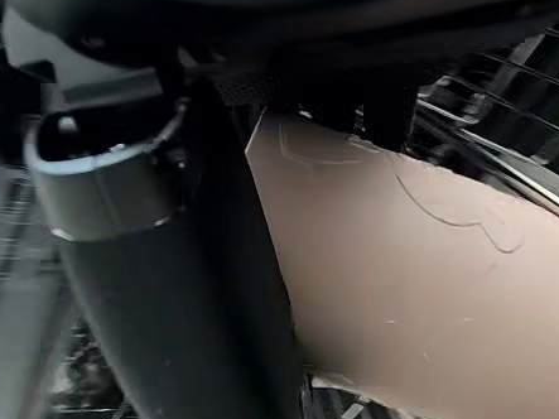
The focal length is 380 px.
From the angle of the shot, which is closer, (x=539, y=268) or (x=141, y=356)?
(x=141, y=356)

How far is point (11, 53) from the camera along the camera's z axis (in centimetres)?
5.2

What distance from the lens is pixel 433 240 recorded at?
0.086 metres

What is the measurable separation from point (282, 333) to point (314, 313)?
15 mm

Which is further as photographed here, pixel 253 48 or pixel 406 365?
pixel 406 365

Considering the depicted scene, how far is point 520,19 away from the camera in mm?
51

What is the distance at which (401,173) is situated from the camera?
0.089 meters

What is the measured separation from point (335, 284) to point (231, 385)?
3.1 centimetres

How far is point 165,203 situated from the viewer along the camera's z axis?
5.2cm

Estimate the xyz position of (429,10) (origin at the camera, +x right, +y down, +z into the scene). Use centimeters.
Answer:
(1.9, -2.5, 4.8)

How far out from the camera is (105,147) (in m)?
0.055

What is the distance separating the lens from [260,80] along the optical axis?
0.227 ft

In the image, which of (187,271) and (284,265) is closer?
(187,271)

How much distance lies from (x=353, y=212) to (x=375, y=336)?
0.028 metres

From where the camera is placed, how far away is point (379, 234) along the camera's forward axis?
8.5cm

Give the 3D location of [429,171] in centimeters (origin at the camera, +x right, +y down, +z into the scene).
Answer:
(3.6, -0.9, 9.1)
